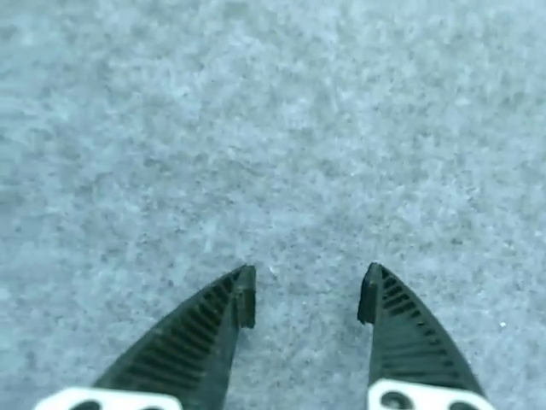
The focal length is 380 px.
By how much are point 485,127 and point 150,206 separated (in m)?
0.12

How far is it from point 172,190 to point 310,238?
0.04 m

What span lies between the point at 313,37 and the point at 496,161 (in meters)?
0.08

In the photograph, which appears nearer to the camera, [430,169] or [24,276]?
[24,276]

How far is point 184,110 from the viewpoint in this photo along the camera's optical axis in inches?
4.63

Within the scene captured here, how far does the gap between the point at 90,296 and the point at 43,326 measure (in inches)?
0.59

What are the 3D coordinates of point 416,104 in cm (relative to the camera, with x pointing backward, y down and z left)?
(-13.1, -3.4, -4.5)

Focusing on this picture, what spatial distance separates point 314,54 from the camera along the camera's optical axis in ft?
0.41

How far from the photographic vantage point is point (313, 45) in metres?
0.12

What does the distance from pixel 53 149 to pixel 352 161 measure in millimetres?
90

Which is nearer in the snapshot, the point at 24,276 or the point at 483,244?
the point at 24,276

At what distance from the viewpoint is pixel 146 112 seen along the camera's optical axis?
0.379 feet

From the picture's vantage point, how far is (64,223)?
11.1 centimetres

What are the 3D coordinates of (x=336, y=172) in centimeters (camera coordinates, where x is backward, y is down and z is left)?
(-12.5, -1.1, -1.7)

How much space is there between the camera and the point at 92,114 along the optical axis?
0.11 m

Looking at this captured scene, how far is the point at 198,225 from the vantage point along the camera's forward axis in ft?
0.39

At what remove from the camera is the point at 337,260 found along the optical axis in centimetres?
12.5

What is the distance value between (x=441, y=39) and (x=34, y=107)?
5.15 inches

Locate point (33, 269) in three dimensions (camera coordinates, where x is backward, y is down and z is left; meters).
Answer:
(-0.109, 0.018, 0.071)

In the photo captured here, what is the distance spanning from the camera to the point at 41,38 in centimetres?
11.1
